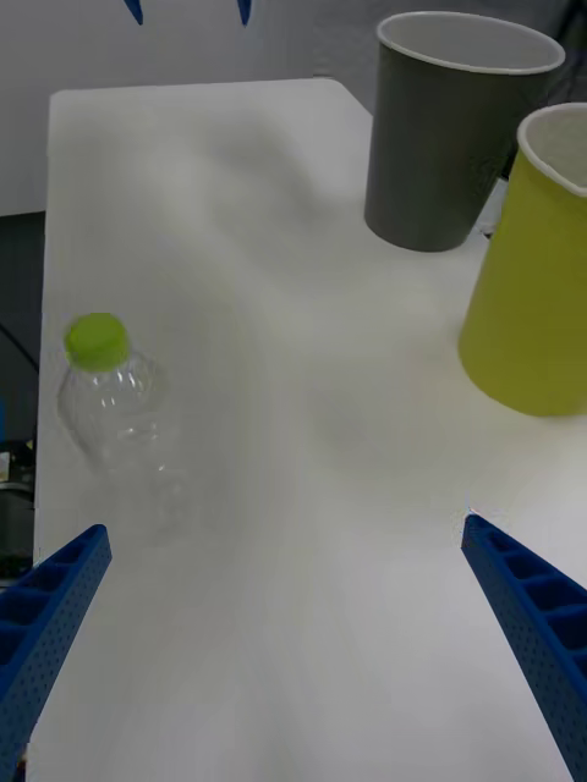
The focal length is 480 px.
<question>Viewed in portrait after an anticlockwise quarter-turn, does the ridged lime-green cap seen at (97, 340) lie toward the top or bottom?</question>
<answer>Bottom</answer>
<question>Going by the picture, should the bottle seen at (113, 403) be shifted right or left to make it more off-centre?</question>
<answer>Left</answer>
